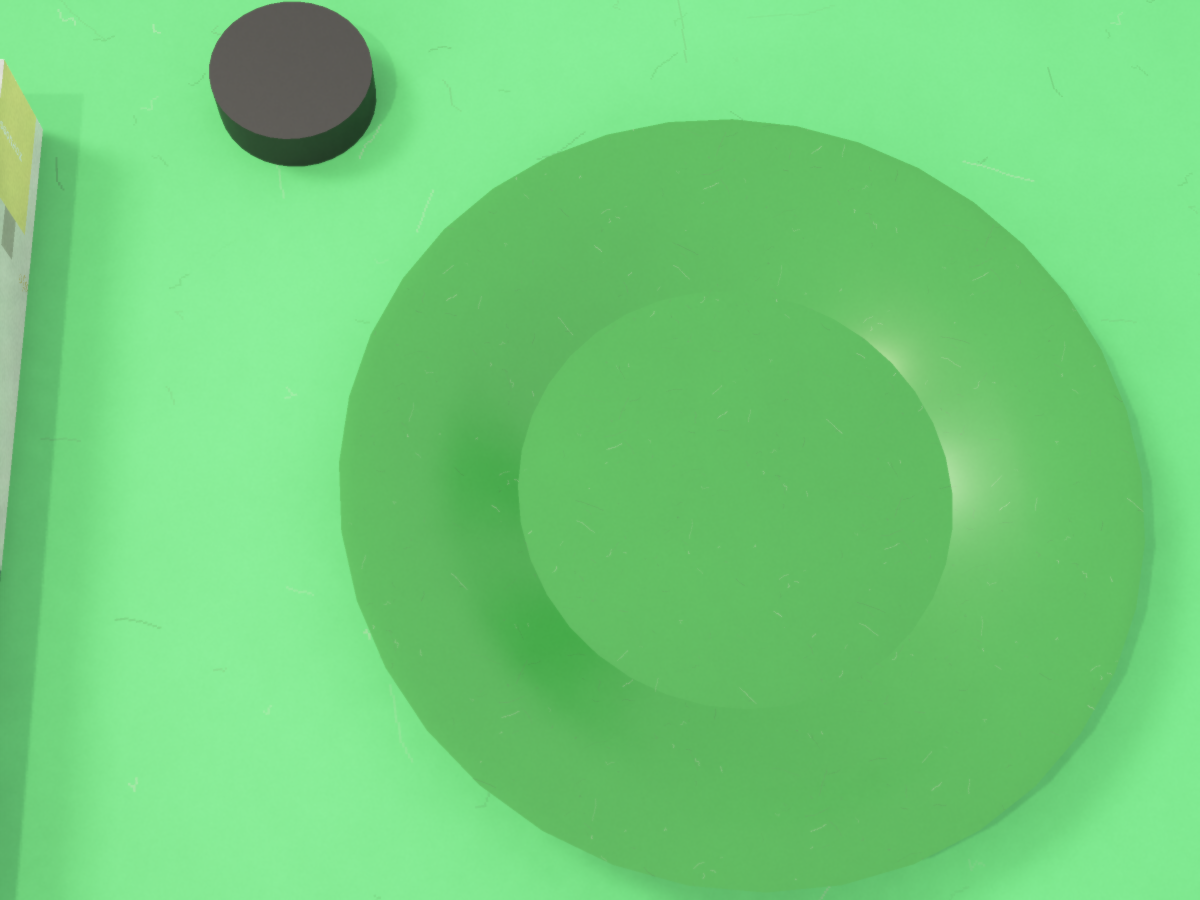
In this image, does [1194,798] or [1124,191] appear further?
[1124,191]

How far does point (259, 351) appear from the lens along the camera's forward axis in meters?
0.32

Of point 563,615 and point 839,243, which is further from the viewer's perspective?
point 839,243

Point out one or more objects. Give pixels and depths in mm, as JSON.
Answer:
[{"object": "plate", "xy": [741, 505], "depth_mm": 310}]

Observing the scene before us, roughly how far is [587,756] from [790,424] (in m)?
0.09

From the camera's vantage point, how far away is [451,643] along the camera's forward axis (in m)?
0.29

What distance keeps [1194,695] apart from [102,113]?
0.917 ft

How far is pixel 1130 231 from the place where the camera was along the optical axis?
34.4cm

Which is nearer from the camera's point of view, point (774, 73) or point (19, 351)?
point (19, 351)

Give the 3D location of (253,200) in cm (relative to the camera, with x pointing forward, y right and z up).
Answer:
(33.1, -8.0, 5.8)

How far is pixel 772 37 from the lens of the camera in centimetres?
35.6

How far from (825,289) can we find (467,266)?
0.08 meters

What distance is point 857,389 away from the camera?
321 mm

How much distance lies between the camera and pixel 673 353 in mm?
321

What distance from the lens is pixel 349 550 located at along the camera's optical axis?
287 millimetres

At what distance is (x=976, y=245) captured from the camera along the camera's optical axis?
0.32 metres

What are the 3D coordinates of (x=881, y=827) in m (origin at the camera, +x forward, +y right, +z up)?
(0.277, 0.055, -0.073)

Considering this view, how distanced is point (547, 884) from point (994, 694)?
0.322 feet
